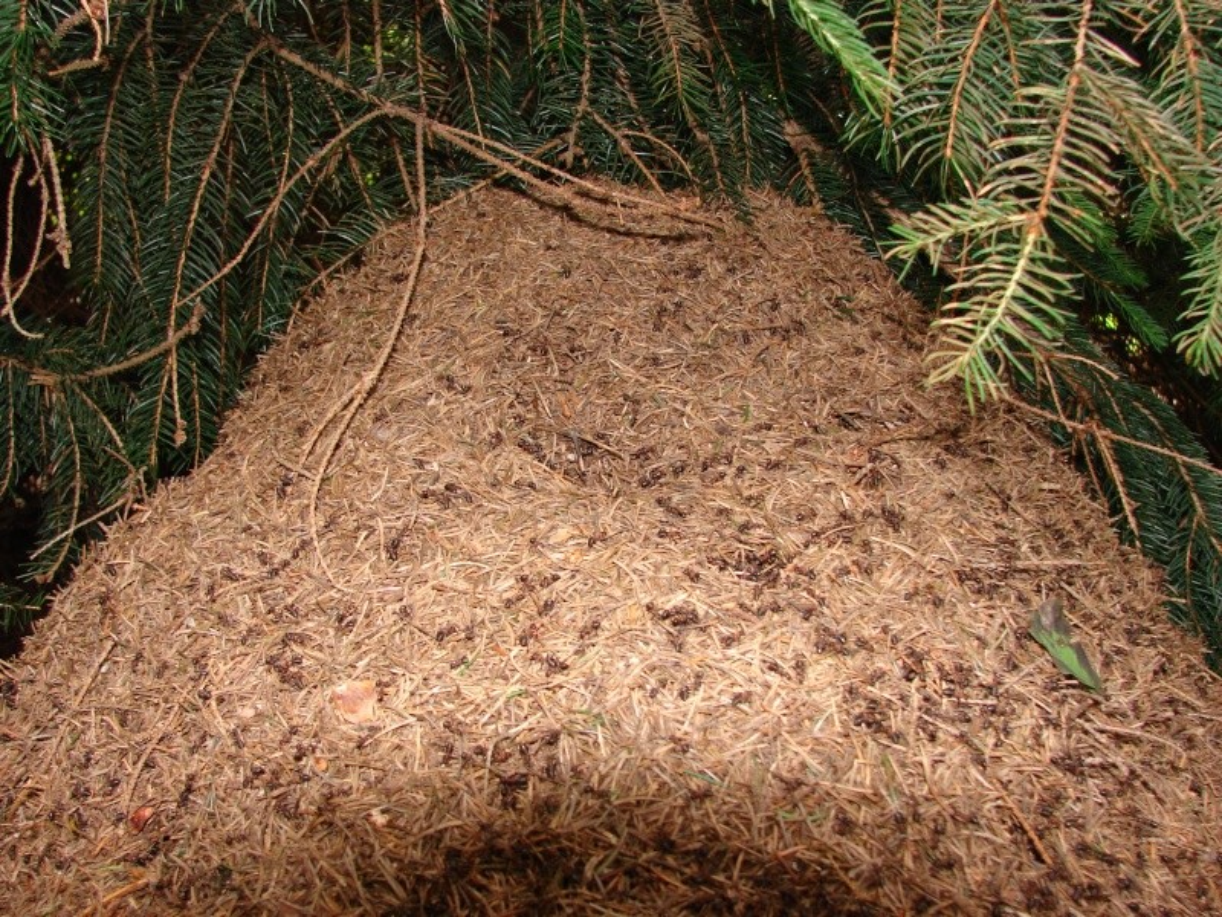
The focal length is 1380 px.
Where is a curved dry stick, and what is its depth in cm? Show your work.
Pixel: (382, 359)
Endpoints: (323, 570), (423, 121)
Size in the image = sqrt((423 - 323)^2 + (570 - 121)^2) = 460 px
Actual size: about 29.0 cm
Distance = focal length * actual size / size in the image = 1380 * 29.0 / 460 = 87.0 cm
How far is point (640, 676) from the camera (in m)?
0.77
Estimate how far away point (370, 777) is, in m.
0.75
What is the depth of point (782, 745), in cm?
74.8
